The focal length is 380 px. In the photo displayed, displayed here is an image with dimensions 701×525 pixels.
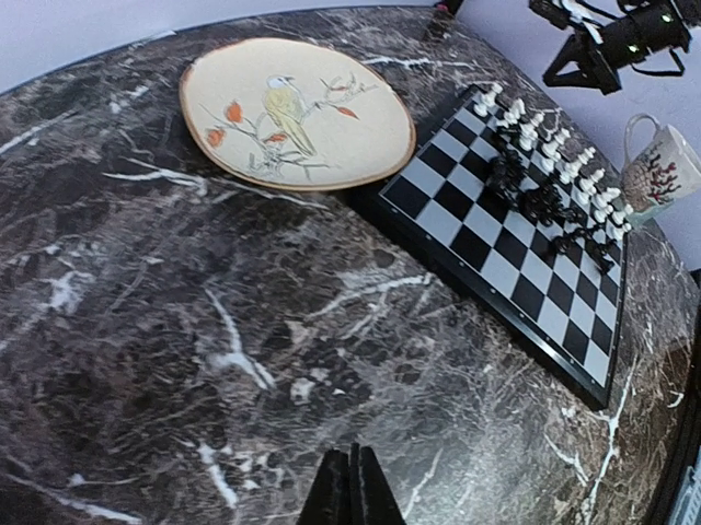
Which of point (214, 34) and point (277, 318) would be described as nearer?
point (277, 318)

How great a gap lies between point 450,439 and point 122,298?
226 mm

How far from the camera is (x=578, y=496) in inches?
8.75

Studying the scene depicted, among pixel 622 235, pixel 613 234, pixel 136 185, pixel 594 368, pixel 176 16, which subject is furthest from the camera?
pixel 622 235

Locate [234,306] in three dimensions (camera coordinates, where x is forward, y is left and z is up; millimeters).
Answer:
(222, 65, -26)

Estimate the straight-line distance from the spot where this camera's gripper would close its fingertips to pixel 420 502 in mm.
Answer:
147

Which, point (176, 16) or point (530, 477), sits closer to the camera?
point (530, 477)

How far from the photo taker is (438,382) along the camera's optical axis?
0.781ft

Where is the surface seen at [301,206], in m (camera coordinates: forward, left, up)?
(0.271, 0.029, 0.042)

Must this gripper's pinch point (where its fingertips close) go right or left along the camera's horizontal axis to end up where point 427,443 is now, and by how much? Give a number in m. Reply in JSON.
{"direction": "right", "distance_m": 0.052}

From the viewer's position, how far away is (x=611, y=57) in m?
0.32

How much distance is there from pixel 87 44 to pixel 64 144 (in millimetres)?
157

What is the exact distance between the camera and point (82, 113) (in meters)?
0.25

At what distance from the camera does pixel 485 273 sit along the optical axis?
27.1 centimetres

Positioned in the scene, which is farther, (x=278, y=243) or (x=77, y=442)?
(x=278, y=243)

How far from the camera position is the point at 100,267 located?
0.671ft

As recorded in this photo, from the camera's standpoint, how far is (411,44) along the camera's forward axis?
0.46 metres

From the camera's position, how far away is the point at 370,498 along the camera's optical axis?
0.07 m

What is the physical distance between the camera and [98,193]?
0.23m

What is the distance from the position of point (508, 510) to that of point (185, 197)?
0.32 metres

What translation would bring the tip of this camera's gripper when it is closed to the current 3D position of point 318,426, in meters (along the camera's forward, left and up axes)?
(0.111, 0.016, -0.039)

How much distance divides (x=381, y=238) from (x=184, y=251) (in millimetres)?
141

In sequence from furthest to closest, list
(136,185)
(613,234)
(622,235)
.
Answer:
(622,235) → (613,234) → (136,185)

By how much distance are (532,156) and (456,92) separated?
12.7 centimetres

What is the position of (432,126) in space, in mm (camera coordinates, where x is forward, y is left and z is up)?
(340, -88, 133)

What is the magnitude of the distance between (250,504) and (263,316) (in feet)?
0.37

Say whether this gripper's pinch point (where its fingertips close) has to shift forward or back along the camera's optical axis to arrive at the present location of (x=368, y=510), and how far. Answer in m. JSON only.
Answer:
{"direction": "back", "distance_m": 0.028}
